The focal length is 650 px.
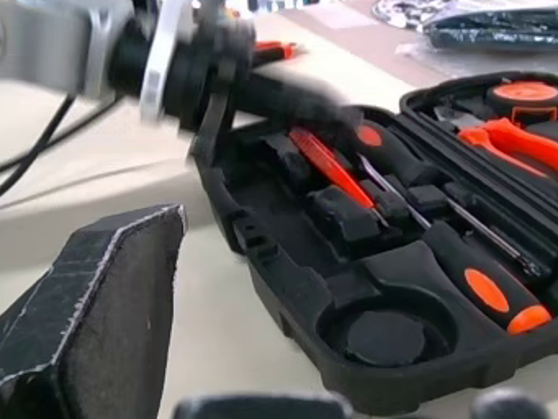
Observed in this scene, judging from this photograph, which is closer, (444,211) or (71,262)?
(71,262)

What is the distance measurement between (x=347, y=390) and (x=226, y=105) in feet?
0.573

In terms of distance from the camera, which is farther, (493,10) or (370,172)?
(493,10)

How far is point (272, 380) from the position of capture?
0.912 feet

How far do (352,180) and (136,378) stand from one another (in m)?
0.292

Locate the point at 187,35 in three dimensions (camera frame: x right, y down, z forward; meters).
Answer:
(-0.046, -0.090, 0.337)

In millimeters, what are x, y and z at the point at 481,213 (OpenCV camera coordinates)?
(111, 2, 341)

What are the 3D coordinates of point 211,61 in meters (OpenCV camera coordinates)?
(-0.034, -0.078, 0.341)

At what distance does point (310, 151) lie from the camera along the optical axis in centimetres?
38.5

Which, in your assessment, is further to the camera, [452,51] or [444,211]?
[452,51]

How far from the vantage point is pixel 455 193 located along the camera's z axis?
34.9 centimetres

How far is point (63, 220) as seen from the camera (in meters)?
0.393

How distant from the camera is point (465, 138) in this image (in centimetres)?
39.8

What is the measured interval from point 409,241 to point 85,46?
19.3cm

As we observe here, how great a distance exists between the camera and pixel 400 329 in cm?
27.1

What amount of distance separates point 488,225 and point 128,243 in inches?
11.27

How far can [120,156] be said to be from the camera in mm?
464

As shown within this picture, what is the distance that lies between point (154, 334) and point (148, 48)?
0.276 metres

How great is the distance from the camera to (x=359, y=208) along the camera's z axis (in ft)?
1.112

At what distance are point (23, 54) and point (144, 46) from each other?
0.059 meters

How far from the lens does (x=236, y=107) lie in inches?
14.37

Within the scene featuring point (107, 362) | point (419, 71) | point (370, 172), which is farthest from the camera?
point (419, 71)

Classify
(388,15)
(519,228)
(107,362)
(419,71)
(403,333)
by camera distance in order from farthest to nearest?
(388,15)
(419,71)
(519,228)
(403,333)
(107,362)
